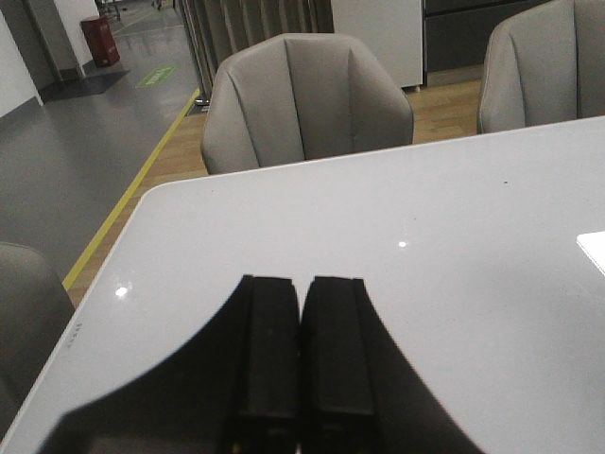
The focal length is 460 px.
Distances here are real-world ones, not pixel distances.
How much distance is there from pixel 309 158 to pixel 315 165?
312mm

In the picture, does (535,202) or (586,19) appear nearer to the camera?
(535,202)

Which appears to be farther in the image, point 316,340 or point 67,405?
point 67,405

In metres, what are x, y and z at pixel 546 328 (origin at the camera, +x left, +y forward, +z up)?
(-0.244, 0.469, -0.123)

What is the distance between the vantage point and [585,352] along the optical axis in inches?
17.25

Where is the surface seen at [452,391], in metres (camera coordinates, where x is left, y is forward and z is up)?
(-0.136, 0.427, -0.169)

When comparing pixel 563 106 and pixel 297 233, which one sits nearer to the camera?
pixel 297 233

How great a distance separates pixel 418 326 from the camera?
0.498m

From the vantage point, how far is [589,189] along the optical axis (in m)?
0.664

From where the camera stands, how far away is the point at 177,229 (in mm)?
754

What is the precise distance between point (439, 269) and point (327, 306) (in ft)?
1.643

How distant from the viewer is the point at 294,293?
108 mm

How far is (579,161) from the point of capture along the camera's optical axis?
0.733 meters

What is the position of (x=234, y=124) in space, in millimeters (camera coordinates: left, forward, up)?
(159, 1076, 189)

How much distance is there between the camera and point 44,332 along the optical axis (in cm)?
73.6

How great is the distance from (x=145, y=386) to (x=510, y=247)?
587mm

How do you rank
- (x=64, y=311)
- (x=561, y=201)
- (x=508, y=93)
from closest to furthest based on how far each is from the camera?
(x=561, y=201), (x=64, y=311), (x=508, y=93)

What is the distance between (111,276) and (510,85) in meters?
0.852

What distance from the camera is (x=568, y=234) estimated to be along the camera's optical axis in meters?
0.589

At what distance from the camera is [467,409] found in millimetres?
410

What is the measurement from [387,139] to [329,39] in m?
0.281

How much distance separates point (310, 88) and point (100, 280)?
0.675m

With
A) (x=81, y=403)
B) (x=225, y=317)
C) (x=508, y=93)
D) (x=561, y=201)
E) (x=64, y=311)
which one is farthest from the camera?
(x=508, y=93)
